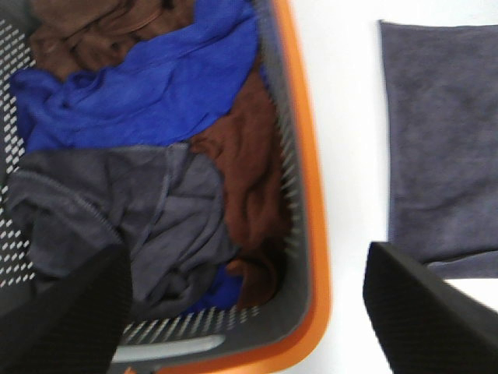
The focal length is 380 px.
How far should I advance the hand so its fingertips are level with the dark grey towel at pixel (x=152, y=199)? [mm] about 250mm
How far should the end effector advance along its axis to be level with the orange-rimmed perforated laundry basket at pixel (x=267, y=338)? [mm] about 94mm
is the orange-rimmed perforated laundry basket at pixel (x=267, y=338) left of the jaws no
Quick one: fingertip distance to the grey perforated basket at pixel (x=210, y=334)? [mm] about 203mm
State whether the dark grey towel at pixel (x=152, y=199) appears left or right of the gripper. left
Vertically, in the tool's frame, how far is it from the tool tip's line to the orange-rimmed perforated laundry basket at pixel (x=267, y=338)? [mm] 118mm down
